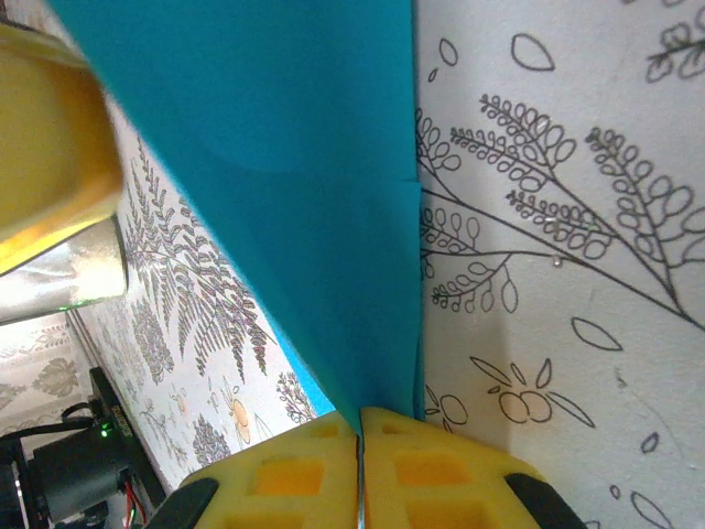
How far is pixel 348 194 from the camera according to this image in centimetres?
6.9

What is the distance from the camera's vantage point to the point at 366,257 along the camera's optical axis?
7.2 centimetres

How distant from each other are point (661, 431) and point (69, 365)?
76.4 cm

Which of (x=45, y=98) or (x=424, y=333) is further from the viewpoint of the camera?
(x=424, y=333)

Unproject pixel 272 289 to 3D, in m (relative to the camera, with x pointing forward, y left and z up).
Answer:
(0.066, 0.013, -0.004)

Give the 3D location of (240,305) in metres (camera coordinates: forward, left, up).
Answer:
(0.139, 0.037, -0.013)

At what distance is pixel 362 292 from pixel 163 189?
0.13 metres

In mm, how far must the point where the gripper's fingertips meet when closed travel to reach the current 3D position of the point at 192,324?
112

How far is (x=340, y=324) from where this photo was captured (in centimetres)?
7.4

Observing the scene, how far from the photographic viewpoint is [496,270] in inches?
2.55

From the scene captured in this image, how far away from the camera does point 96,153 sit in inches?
2.00

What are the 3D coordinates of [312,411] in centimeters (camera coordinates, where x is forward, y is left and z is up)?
(11.7, 1.2, -4.0)

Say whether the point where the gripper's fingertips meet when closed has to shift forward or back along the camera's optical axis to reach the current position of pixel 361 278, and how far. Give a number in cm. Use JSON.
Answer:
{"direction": "back", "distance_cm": 2.0}

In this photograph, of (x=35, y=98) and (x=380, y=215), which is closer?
(x=35, y=98)

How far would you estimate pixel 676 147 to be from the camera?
0.148ft

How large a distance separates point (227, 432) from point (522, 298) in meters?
0.15

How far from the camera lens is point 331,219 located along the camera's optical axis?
2.72 inches

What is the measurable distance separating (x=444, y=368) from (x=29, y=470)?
40.5 centimetres

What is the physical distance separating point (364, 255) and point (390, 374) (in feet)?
0.08

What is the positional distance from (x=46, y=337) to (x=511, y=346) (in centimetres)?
72.0

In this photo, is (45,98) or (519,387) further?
(519,387)

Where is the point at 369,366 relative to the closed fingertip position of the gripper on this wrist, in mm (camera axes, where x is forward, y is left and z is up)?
(-15, -1, 17)

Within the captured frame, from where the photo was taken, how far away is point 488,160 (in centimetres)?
6.2

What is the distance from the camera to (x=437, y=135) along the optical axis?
2.66 inches

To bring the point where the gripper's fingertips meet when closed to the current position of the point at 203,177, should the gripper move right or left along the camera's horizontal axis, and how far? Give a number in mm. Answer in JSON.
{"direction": "left", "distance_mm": 22}
